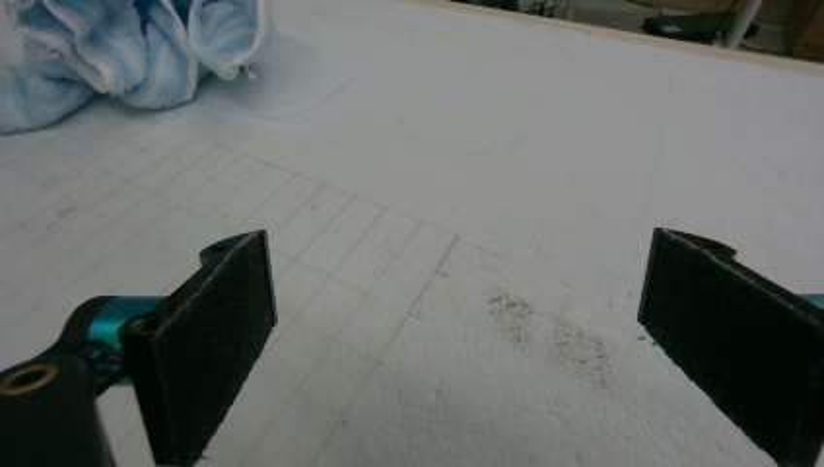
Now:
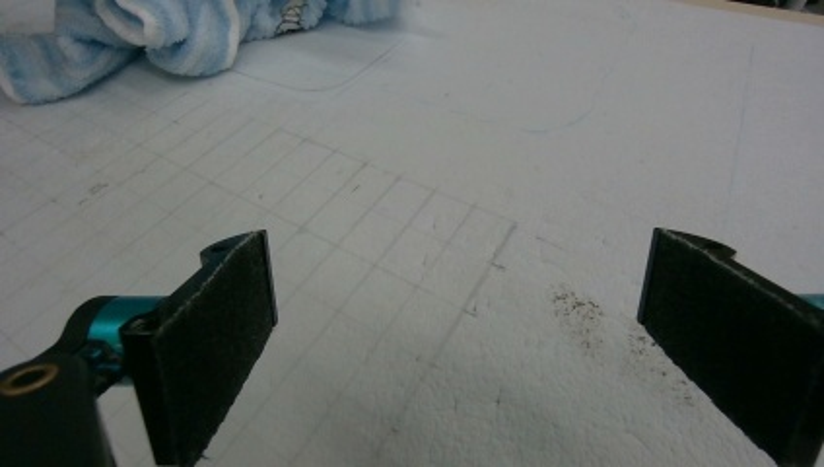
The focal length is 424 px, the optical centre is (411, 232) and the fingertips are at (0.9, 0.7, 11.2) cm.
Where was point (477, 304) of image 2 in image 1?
[421, 308]
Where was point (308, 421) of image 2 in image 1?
[263, 416]
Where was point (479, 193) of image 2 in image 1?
[426, 209]
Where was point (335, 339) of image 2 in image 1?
[290, 343]
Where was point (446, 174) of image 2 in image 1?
[397, 193]
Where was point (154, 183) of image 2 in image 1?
[122, 207]
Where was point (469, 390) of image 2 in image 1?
[411, 383]
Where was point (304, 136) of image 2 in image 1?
[267, 161]
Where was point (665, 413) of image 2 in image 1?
[583, 395]
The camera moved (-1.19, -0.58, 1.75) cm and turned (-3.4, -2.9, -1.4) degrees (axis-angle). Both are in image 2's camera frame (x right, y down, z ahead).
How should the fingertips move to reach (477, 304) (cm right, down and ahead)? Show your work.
Match in image 1: (421, 308)
Lens distortion: small
With the camera's turn undone = (421, 308) rotated by (3.4, 2.9, 1.4) degrees = (441, 283)
Disparity in x = 441 - 477 = -36 px
Pixels from centre = 441 - 411 = 30 px
Depth = (focal length * move right - pixels from centre * move ahead) / disparity = (424 * (-1.19) - 30 * 1.75) / (-36) = (-504.56 - 52.5) / (-36) = -557.06 / (-36) = 15.5 cm
Right of the camera = (x - centre x) * depth / focal length = (477 - 411) * 15.5 / 424 = 2.4 cm
Down from the camera = (y - centre y) * depth / focal length = (304 - 232) * 15.5 / 424 = 2.6 cm
Offset = (right, down, depth) - fingertips = (2.4, 2.6, 15.5) - (0.9, 0.7, 11.2) = (1.5, 1.9, 4.3) cm
Between the fingers? no
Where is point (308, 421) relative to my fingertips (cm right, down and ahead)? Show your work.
Match in image 1: (263, 416)
Lens distortion: small
With the camera's turn undone = (263, 416) rotated by (3.4, 2.9, 1.4) degrees = (286, 381)
Disparity in y = 381 - 421 = -40 px
Pixels from centre = 381 - 232 = 149 px
Depth = (focal length * move down - pixels from centre * move ahead) / disparity = (424 * (-0.58) - 149 * 1.75) / (-40) = (-245.92 - 260.75) / (-40) = -506.67 / (-40) = 12.7 cm
Right of the camera = (x - centre x) * depth / focal length = (308 - 411) * 12.7 / 424 = -3.1 cm
Down from the camera = (y - centre y) * depth / focal length = (421 - 232) * 12.7 / 424 = 5.7 cm
Offset = (right, down, depth) - fingertips = (-3.1, 5.7, 12.7) - (0.9, 0.7, 11.2) = (-4.0, 5.0, 1.5) cm
Between the fingers? no
